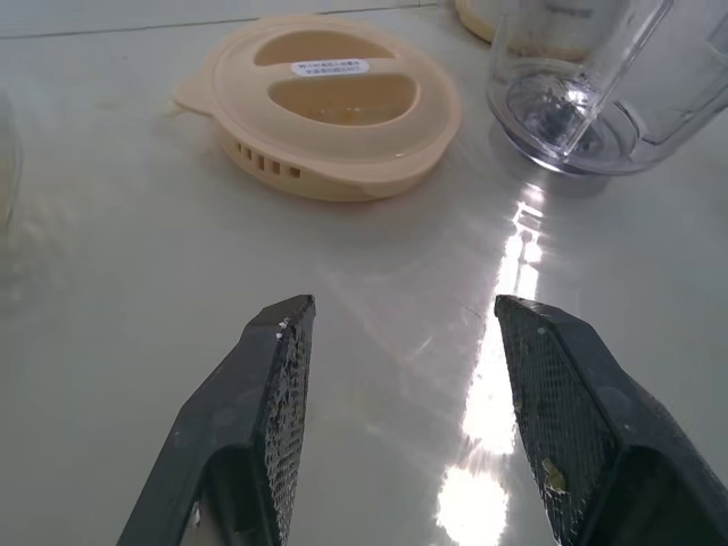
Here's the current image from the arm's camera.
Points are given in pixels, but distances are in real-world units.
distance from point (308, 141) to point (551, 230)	0.126 metres
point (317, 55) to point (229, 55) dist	0.050 metres
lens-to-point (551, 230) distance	0.222 metres
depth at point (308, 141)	0.193 metres
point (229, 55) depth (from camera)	0.219 metres
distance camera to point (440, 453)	0.147 metres
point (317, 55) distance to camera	0.245 metres
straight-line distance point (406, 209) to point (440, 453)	0.110 metres
